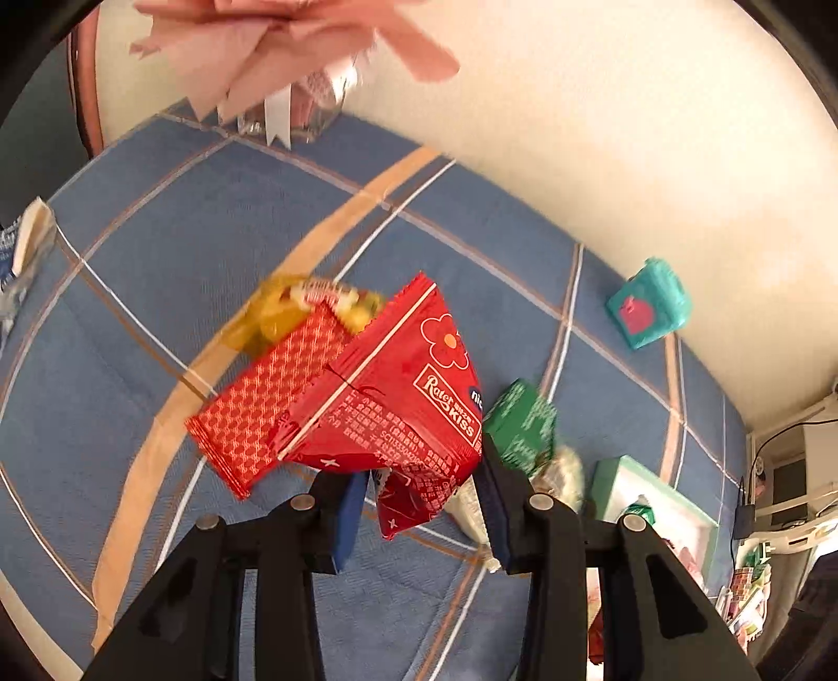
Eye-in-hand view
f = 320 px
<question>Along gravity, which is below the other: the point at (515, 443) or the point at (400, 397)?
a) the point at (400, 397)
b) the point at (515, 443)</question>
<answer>b</answer>
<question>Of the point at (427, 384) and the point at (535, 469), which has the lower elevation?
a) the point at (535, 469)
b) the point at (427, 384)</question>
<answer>a</answer>
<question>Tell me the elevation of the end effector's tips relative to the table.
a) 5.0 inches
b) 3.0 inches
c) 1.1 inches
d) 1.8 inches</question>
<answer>b</answer>
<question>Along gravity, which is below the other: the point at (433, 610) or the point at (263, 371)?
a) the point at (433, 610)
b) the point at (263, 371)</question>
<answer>a</answer>
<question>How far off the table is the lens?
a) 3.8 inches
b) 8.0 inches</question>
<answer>b</answer>
